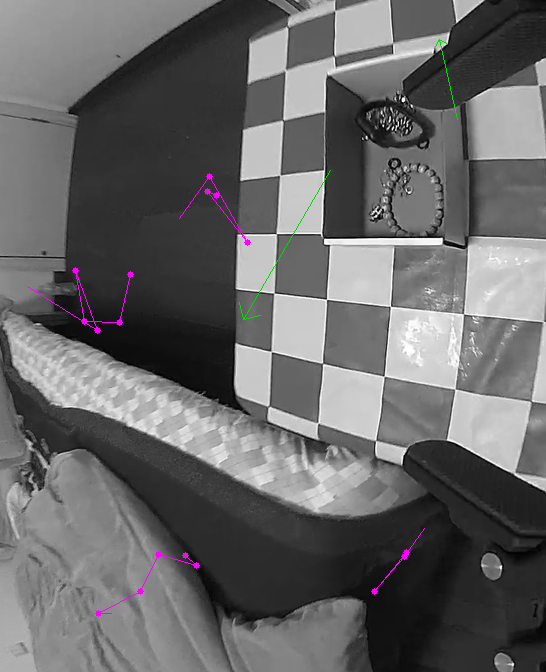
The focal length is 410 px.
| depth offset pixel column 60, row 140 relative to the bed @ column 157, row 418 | 1201mm |
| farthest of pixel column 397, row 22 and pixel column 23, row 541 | pixel column 23, row 541 |
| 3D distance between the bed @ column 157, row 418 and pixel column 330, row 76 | 620mm |
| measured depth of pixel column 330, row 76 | 345mm |
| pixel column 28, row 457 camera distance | 1480mm |
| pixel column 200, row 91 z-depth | 1236mm |
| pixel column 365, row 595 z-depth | 484mm |
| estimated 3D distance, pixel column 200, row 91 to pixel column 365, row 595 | 1502mm |
